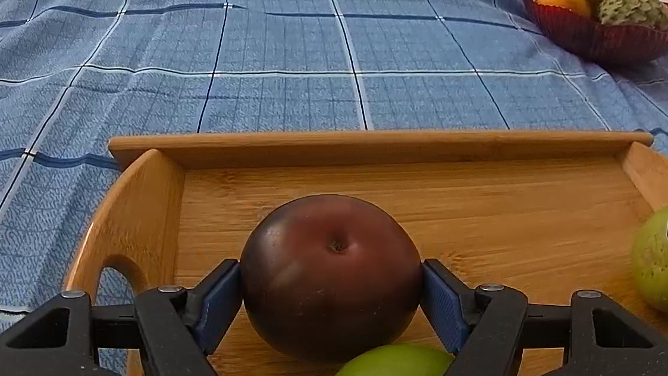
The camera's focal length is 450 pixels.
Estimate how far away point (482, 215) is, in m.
0.23
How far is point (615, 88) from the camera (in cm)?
37.8
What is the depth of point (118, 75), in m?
0.30
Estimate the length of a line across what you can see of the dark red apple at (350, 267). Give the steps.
True size ~ 5.7 cm
Opposite edges: (247, 312), (411, 241)
Size in pixels = sqrt((411 - 247)**2 + (312 - 241)**2) = 179 px
